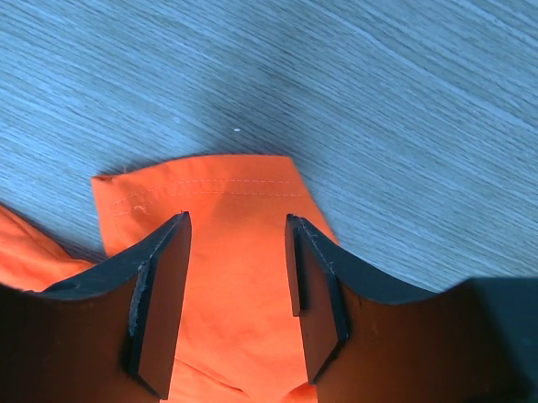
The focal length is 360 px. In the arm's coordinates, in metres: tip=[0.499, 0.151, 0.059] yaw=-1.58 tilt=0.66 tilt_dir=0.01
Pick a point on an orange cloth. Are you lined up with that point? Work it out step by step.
Orange cloth: at (239, 345)
Going straight down, the gripper lands at: (240, 203)
Gap right in the image ≈ 0.000 m
Gap up in the image ≈ -0.077 m
Image right, in the arm's axes = (cos(yaw), sin(yaw)) = (cos(-1.58), sin(-1.58)) = (-0.009, -1.000)
Image up, in the arm's axes = (-sin(yaw), cos(yaw)) = (1.000, -0.009)
Move = gap right × image right + gap up × image up = 0.000 × (-0.009, -1.000) + (-0.077) × (1.000, -0.009) = (-0.077, 0.001) m
Goal = tip + move = (0.499, 0.151) + (-0.077, 0.001) = (0.422, 0.152) m
Length of the move = √((-0.077)² + 0.001²) = 0.077 m
Lined up (within 0.02 m)? 0.077 ≥ 0.02, so no
